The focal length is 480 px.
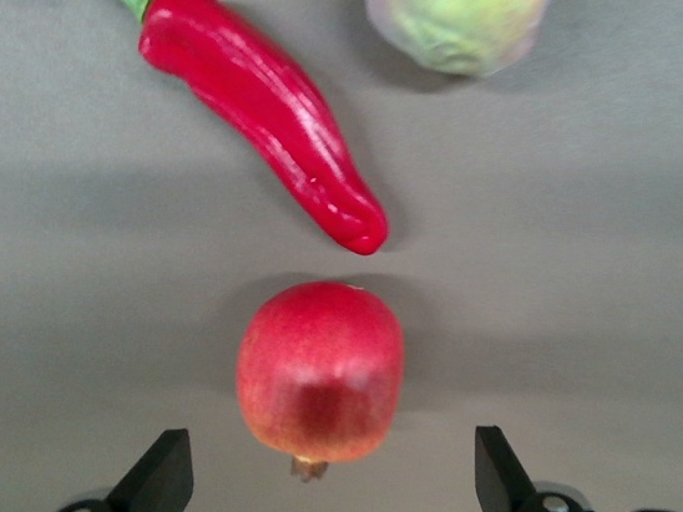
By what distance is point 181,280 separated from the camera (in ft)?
0.828

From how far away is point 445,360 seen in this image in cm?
25.1

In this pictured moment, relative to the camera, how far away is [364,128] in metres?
0.224

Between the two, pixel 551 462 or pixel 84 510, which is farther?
pixel 551 462

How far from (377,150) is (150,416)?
0.640 feet

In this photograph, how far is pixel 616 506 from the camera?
0.265 meters

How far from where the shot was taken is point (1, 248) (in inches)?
10.11

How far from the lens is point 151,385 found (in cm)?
27.1

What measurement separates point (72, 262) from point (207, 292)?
0.234 ft

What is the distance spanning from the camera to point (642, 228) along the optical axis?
22.3 cm

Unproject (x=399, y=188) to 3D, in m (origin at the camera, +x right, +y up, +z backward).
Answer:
(0.028, 0.032, -0.230)

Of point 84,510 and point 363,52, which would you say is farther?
point 363,52

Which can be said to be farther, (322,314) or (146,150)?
(146,150)

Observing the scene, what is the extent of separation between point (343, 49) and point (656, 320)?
0.666 ft

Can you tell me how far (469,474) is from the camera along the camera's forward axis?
268 millimetres

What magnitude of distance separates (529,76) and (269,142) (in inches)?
4.66

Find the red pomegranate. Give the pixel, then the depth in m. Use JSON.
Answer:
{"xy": [320, 371], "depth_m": 0.195}

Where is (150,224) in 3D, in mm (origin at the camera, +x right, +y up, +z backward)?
(-95, 15, -245)
